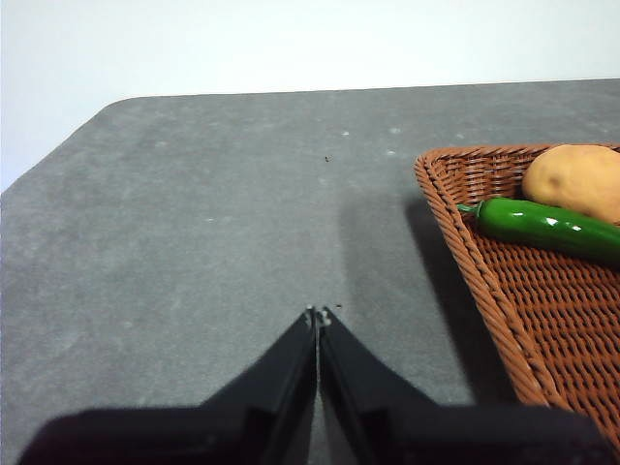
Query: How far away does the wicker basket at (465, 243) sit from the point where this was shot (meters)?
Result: 0.262 meters, roughly.
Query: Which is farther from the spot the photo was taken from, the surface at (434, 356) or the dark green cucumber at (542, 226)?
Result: The dark green cucumber at (542, 226) is more distant.
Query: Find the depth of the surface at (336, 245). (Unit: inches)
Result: Estimated at 14.3 inches.
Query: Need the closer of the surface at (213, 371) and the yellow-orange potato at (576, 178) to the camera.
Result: That would be the surface at (213, 371).
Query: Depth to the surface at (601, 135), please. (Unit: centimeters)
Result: I'd estimate 53.6 centimeters.
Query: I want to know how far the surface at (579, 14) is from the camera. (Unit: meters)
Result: Around 0.675 meters.
